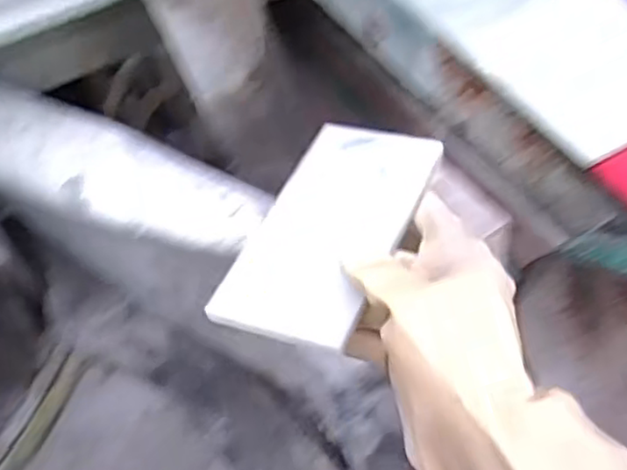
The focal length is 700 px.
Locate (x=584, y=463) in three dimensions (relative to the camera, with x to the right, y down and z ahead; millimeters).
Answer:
(101, 85, 256)

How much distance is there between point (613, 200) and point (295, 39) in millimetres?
611

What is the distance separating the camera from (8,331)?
1.256 metres

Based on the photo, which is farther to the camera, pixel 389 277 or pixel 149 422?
pixel 149 422

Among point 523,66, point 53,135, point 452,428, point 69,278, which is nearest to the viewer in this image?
point 452,428

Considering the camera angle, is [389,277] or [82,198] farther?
[82,198]

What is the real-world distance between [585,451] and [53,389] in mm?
1070

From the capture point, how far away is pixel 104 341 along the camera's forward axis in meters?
1.198

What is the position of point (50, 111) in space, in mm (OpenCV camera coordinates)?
(-242, -112, 660)

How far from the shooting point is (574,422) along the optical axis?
0.868ft

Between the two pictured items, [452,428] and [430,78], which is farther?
[430,78]

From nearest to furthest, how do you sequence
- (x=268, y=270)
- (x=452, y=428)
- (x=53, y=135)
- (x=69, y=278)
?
(x=452, y=428) < (x=268, y=270) < (x=53, y=135) < (x=69, y=278)

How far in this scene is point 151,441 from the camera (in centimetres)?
114.9

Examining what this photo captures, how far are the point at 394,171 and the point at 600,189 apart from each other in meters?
0.169

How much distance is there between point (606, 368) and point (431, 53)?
0.332 m

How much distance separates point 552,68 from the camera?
596mm

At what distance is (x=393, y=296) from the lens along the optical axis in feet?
0.999

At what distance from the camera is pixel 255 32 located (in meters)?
0.744

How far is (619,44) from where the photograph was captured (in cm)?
58.6

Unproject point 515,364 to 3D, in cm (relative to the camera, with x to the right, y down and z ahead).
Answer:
(8.1, 5.2, 27.8)

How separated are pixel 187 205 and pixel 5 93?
20.5cm

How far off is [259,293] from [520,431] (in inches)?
5.82

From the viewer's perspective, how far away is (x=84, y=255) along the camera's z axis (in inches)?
32.09
